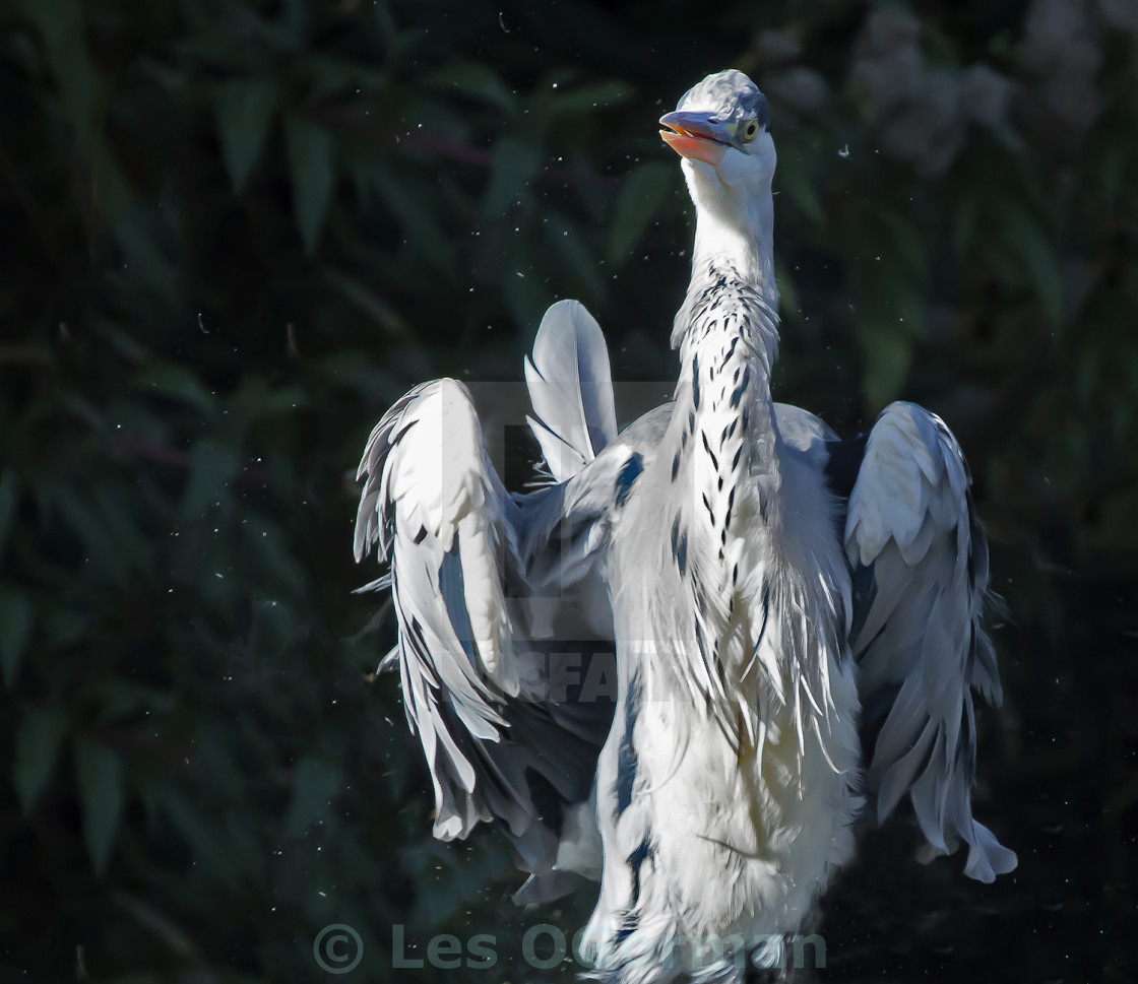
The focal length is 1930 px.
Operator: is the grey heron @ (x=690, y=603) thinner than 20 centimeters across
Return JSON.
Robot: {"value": false}
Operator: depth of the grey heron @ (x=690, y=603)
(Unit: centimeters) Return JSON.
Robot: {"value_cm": 140.6}
